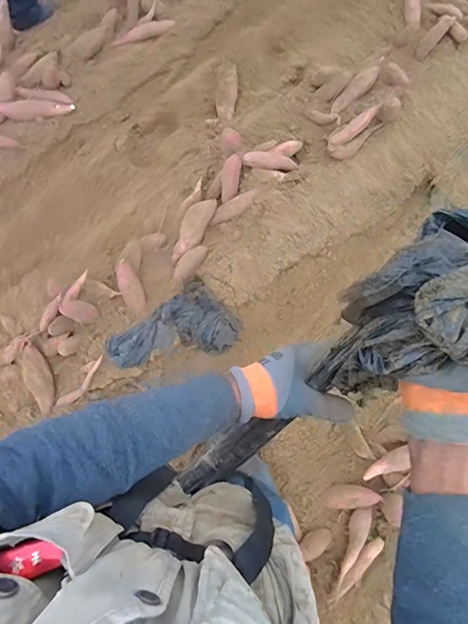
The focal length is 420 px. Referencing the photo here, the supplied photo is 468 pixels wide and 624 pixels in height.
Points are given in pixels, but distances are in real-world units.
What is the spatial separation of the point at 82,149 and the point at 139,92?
14.31 inches

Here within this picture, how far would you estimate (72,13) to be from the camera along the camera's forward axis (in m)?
1.846

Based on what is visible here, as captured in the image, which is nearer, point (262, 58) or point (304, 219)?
point (304, 219)

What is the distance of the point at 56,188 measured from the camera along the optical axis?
1.767m

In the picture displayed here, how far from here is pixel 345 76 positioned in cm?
168.7

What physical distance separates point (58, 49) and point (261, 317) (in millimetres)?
1459

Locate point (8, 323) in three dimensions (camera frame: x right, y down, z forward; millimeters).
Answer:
(-860, 44, 1583)

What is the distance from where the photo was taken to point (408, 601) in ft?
1.065

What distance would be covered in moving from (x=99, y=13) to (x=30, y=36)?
379 millimetres

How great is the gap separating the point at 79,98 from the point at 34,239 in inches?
25.28

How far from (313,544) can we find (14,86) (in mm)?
2141

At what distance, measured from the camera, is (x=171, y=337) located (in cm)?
143.8

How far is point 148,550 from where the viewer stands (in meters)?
0.341

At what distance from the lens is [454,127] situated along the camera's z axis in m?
1.693

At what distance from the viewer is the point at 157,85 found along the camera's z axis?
6.121 ft

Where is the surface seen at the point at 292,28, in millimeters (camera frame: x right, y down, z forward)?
(277, -1334, 1959)

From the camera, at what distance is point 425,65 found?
177.3cm

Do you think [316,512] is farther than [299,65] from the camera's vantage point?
No

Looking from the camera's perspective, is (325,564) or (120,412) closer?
(120,412)

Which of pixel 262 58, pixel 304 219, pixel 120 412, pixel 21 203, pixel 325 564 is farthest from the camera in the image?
pixel 262 58

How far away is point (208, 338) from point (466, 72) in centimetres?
154.9

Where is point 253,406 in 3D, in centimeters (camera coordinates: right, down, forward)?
(2.1, 10.4, 45.9)

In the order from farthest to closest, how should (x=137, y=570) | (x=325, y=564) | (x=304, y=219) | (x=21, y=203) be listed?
(x=21, y=203), (x=304, y=219), (x=325, y=564), (x=137, y=570)
